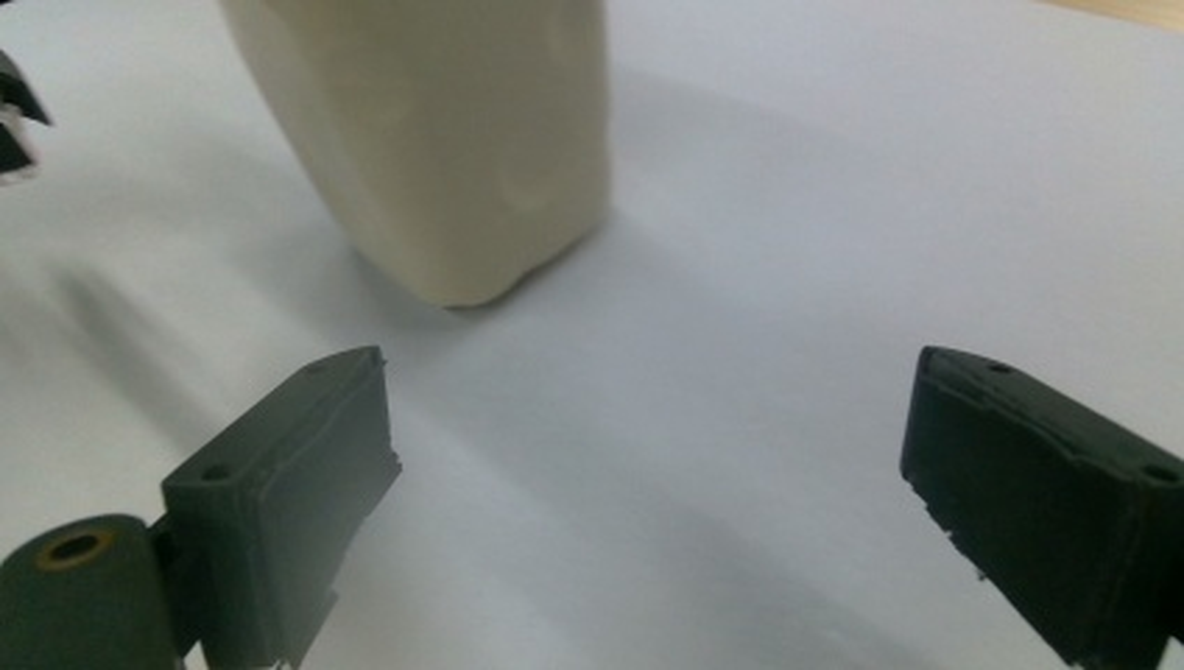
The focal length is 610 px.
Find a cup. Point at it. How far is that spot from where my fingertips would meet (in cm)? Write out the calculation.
Where the fingertips would meet: pixel (639, 369), depth ≈ 11.2 cm
Cup: pixel (431, 127), depth ≈ 13.7 cm
Ahead = object depth - fingertip depth = 13.7 - 11.2 = 2.5 cm
Right of the fingertips ≈ -4.5 cm
Down from the fingertips ≈ -5.4 cm
Straight-line distance = sqrt(ahead^2 + right^2 + down^2) = sqrt(2.5^2 + (-4.5)^2 + (-5.4)^2) = 7.5 cm
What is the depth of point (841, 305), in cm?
18.6
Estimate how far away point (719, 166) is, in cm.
23.1
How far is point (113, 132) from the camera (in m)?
0.282
